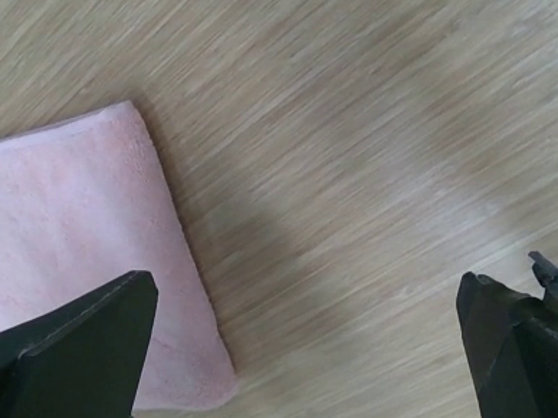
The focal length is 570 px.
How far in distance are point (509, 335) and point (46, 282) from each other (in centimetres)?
32.9

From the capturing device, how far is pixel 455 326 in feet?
0.99

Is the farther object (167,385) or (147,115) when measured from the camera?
(167,385)

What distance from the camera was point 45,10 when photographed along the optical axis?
12.86 inches

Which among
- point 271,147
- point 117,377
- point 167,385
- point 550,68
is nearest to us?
point 117,377

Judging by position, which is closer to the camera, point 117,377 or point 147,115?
point 117,377

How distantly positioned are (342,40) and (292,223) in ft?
0.33

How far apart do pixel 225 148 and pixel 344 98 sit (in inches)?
2.89

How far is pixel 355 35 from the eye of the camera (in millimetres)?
274

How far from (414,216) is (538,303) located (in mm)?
177

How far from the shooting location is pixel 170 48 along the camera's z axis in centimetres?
30.8

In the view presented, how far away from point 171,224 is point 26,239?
10.4 centimetres

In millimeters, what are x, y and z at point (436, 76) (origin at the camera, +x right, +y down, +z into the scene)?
(76, -64, 267)

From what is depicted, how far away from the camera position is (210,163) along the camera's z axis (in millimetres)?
321

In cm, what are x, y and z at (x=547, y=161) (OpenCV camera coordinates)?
(12.8, -2.3, 26.2)

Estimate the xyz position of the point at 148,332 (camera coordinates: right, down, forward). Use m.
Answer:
(-0.033, 0.032, 0.147)

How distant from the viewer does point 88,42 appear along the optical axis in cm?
32.3

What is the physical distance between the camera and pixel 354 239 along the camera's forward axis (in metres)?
0.31

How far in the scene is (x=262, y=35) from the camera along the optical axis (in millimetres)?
289

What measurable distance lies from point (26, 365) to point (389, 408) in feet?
0.93

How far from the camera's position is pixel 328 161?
29.8 cm

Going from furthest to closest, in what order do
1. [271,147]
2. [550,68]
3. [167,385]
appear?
1. [167,385]
2. [271,147]
3. [550,68]
